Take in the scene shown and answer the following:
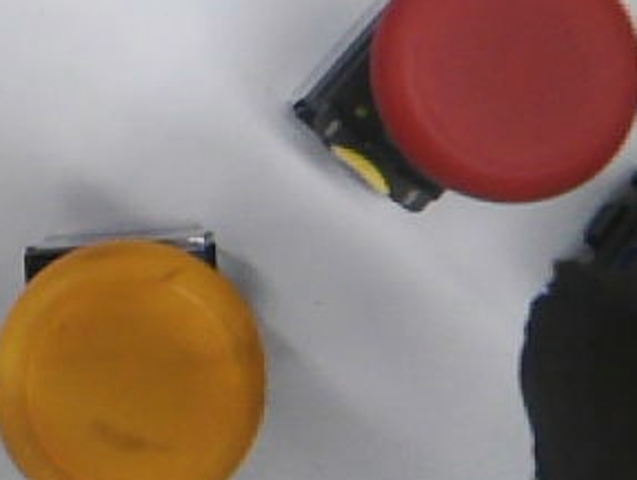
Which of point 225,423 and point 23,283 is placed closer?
point 225,423

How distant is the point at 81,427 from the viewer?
15.1cm

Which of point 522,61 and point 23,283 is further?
point 23,283

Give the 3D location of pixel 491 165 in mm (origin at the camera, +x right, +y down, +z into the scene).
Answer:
(24, -11, 156)

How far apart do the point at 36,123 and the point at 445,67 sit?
9.8 cm

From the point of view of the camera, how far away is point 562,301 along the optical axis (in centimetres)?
10.9

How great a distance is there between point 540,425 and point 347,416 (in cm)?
12.1

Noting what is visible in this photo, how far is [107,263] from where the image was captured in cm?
15.2

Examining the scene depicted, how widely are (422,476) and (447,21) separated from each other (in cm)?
11.3

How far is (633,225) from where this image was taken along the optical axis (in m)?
0.222

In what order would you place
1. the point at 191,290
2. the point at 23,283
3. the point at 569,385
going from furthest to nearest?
1. the point at 23,283
2. the point at 191,290
3. the point at 569,385

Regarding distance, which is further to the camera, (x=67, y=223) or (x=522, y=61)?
(x=67, y=223)

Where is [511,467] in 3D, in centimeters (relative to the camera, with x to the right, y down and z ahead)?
(3.8, 4.5, 24.0)

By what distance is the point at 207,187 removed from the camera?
0.225m

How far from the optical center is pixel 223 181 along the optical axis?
0.226 meters

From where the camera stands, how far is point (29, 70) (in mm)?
217

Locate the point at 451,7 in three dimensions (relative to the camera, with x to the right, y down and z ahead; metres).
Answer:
(0.019, -0.033, 0.155)

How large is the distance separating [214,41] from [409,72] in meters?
0.079

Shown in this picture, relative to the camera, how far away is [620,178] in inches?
9.43

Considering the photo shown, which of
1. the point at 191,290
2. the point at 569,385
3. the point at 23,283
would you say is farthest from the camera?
the point at 23,283

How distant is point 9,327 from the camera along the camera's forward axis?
151 mm

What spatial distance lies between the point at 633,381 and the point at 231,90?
14.2 centimetres

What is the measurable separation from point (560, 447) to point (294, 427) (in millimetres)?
126
